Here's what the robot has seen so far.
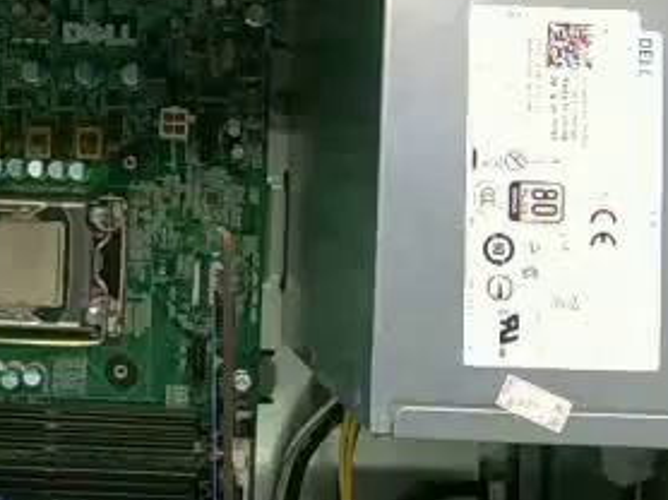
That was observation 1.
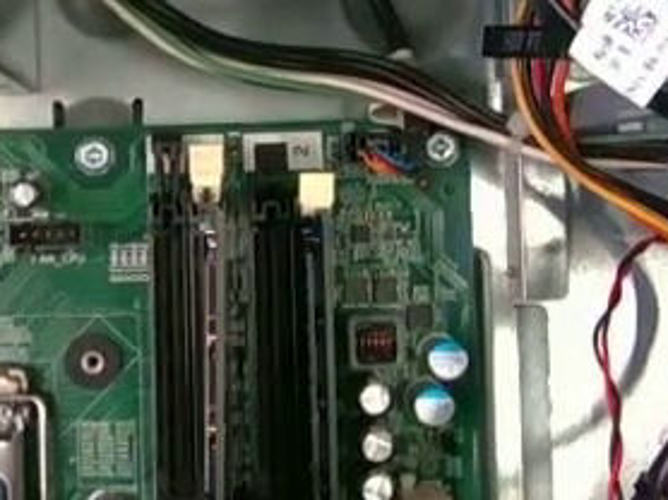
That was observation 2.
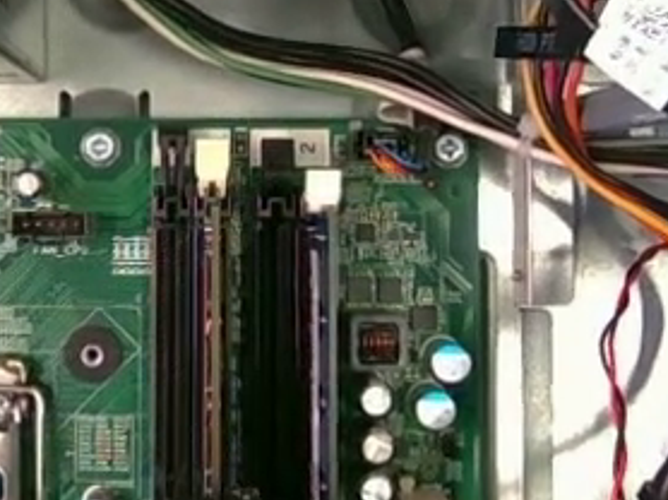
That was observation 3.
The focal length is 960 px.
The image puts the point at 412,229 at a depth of 204 millimetres.
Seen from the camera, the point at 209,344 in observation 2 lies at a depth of 190 millimetres.
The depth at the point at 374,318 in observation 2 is 201 millimetres.
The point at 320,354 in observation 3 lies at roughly 184 millimetres from the camera.
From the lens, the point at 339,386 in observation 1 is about 243 millimetres away.
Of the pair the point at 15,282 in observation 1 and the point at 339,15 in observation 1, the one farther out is the point at 15,282 in observation 1.
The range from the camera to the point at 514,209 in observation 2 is 215 millimetres.
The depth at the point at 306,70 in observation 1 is 321 millimetres.
